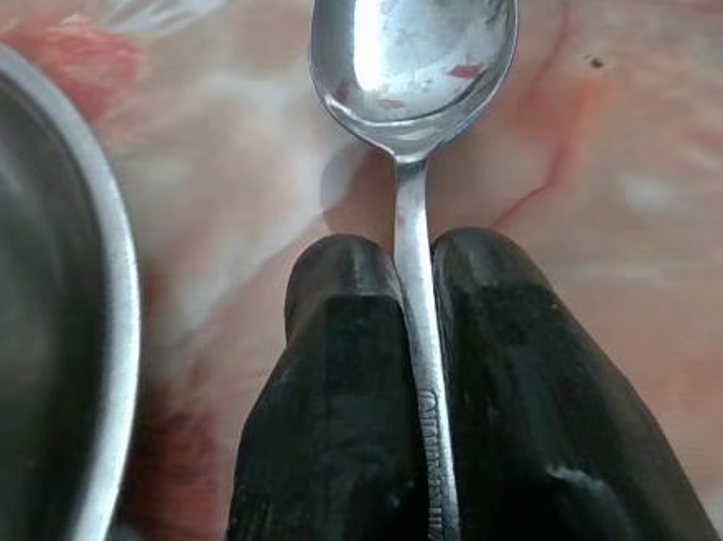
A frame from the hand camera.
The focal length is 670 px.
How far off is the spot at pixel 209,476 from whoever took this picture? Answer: 10.3 cm
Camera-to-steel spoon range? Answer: 12.5 cm
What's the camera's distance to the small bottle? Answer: not visible
